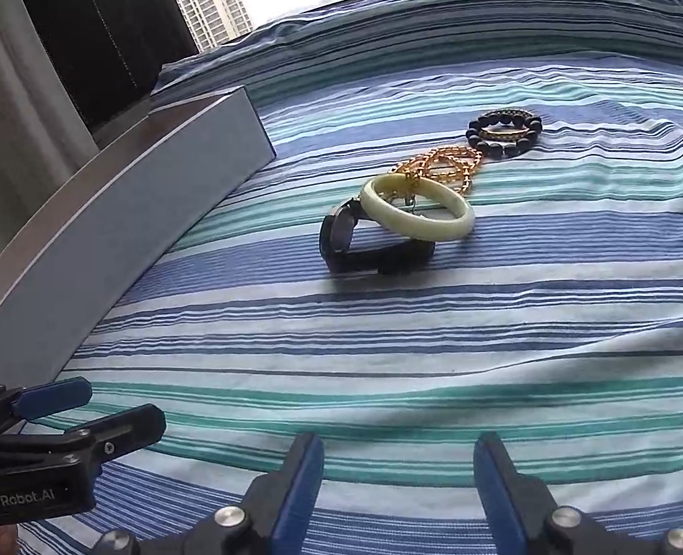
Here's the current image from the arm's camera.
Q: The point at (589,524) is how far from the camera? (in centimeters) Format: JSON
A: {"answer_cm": 5.9}
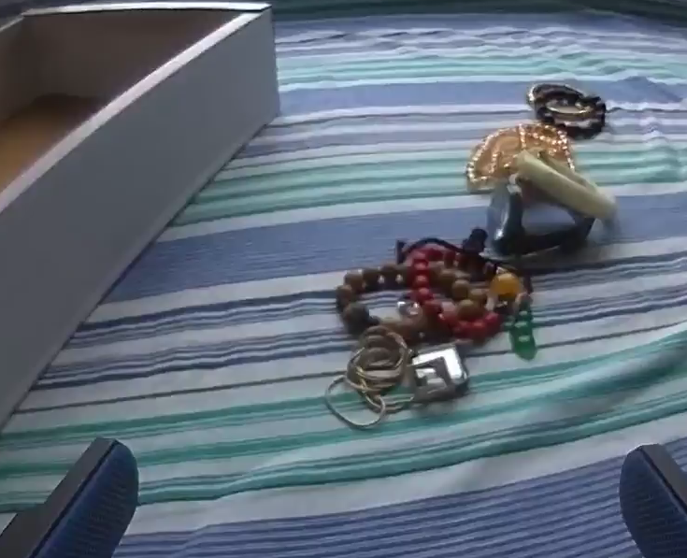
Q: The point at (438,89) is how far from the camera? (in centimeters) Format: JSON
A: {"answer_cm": 52.2}
